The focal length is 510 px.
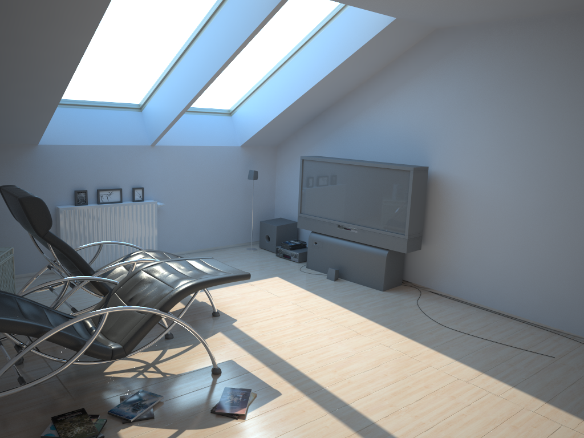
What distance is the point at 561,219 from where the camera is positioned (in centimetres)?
470

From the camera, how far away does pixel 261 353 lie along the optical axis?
4116mm

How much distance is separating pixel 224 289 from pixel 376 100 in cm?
294

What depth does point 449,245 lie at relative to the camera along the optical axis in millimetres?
5627

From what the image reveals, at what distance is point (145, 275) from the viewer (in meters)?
3.88

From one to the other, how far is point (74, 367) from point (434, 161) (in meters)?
4.13

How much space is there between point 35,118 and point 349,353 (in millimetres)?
3828

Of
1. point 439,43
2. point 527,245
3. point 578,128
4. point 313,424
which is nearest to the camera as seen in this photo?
point 313,424

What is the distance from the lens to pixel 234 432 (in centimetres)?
305

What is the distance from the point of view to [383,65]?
607 cm

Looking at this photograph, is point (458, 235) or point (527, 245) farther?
point (458, 235)

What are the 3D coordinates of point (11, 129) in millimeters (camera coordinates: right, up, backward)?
(-2868, 911, -5164)

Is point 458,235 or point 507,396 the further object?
point 458,235

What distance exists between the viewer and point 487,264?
530 cm

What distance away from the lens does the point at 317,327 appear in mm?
4704

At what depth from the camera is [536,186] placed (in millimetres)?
4840

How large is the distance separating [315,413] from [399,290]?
287 centimetres

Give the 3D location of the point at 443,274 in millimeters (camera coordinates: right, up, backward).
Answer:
(1714, -629, -5724)

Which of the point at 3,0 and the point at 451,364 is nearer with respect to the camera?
the point at 3,0

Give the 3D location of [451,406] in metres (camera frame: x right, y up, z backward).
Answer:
(1.09, -1.27, -3.44)

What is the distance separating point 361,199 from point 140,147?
2857mm

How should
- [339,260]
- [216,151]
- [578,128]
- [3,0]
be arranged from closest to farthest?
[3,0] < [578,128] < [339,260] < [216,151]

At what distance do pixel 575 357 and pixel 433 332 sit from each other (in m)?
1.17
